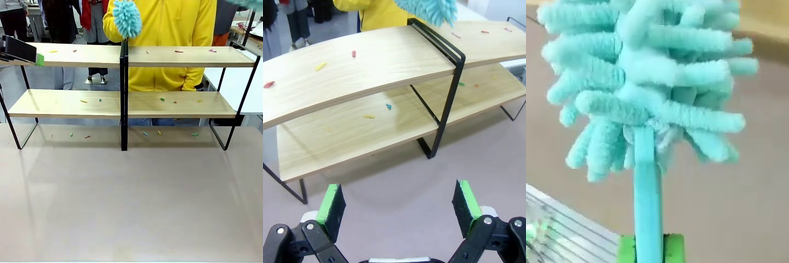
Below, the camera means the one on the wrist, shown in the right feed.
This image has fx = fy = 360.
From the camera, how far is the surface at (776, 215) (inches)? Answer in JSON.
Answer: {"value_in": 24.3}
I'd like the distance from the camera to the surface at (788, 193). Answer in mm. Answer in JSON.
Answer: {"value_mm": 615}
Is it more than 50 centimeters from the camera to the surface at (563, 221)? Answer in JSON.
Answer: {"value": true}
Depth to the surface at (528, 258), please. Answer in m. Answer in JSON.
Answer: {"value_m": 1.009}
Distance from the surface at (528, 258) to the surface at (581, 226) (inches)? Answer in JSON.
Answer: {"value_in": 8.6}
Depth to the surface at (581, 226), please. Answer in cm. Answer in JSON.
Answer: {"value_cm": 97.9}
